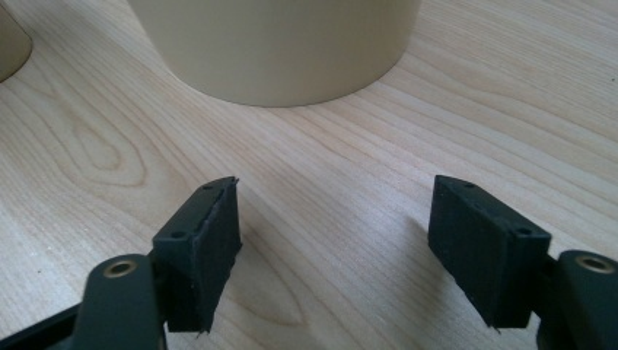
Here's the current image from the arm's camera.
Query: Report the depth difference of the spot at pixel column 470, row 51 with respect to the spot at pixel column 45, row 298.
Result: 0.058 metres
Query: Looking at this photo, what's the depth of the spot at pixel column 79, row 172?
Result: 0.119 metres
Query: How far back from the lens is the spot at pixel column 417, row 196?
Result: 0.114 metres
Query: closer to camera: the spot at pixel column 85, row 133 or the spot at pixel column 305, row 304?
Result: the spot at pixel column 305, row 304
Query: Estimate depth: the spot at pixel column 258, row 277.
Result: 0.099 metres
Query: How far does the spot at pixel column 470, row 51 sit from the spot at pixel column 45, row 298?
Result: 0.196 metres
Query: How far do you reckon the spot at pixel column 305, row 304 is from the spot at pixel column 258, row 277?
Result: 0.017 metres
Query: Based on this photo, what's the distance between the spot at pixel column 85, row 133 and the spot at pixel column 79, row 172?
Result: 0.019 metres
